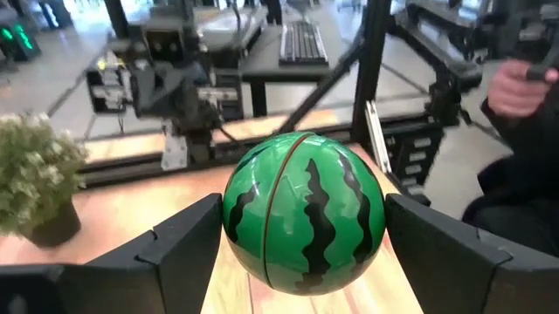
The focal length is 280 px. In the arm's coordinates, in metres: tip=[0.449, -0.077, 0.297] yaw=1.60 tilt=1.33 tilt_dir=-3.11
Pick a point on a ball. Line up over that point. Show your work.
Ball: at (304, 214)
Where the gripper would land: (307, 208)
Gap right in the picture ≈ -0.003 m
Gap up in the picture ≈ -0.019 m
Picture right, in the arm's axes = (cos(yaw), sin(yaw)) = (cos(1.60), sin(1.60)) = (-0.029, 1.000)
Picture up, in the arm's axes = (-sin(yaw), cos(yaw)) = (-1.000, -0.029)
Move = gap right * picture right + gap up * picture up = -0.003 * (-0.029, 1.000) + (-0.019) * (-1.000, -0.029) = (0.019, -0.002) m
New position = tip + move = (0.449, -0.077) + (0.019, -0.002) = (0.468, -0.079) m
Length of the move = sqrt(0.019^2 + (-0.002)^2) = 0.019 m
Already lined up (within 0.02 m)? 0.019 < 0.02, so yes
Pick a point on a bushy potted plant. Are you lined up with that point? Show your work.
Bushy potted plant: at (40, 178)
Where the gripper would land: (307, 208)
Gap right in the picture ≈ -0.323 m
Gap up in the picture ≈ 0.203 m
Picture right, in the arm's axes = (cos(yaw), sin(yaw)) = (cos(1.60), sin(1.60)) = (-0.029, 1.000)
Picture up, in the arm's axes = (-sin(yaw), cos(yaw)) = (-1.000, -0.029)
Move = gap right * picture right + gap up * picture up = -0.323 * (-0.029, 1.000) + 0.203 * (-1.000, -0.029) = (-0.194, -0.329) m
New position = tip + move = (0.449, -0.077) + (-0.194, -0.329) = (0.255, -0.406) m
Length of the move = sqrt((-0.194)^2 + (-0.329)^2) = 0.382 m
Lined up (within 0.02 m)? 0.382 >= 0.02, so no
